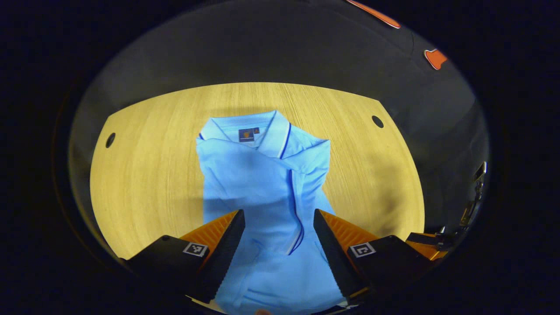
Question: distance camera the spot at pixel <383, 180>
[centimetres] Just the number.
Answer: 28.9

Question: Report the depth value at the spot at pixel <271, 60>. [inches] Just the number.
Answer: 10.5

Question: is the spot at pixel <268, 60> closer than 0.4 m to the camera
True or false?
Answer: True.

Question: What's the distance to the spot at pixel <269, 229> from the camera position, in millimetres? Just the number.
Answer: 195

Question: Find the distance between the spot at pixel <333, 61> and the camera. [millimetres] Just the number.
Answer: 277

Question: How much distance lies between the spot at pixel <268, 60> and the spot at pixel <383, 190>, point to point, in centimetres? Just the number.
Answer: 47.2

